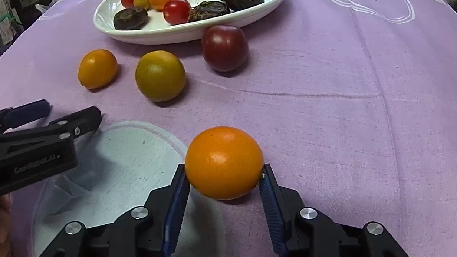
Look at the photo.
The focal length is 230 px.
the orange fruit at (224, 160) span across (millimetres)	36
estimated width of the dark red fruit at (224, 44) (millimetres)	36
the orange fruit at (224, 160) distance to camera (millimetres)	99
